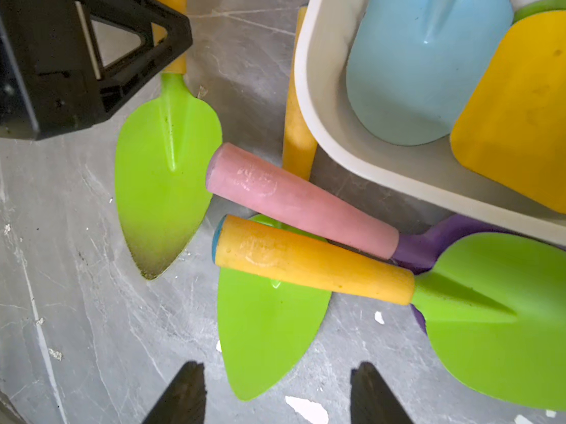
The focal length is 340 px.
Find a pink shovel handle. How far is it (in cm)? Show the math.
Pixel: (246, 179)
Opposite edges: (210, 163), (397, 242)
Span in the image = sqrt((397 - 210)^2 + (242 - 163)^2) = 203 px
True span: about 10.2 cm
Depth = focal length * true span / span in the image = 340 * 10.2 / 203 = 17.1 cm
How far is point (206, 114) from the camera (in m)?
0.20
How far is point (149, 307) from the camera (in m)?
0.25
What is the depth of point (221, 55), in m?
0.24
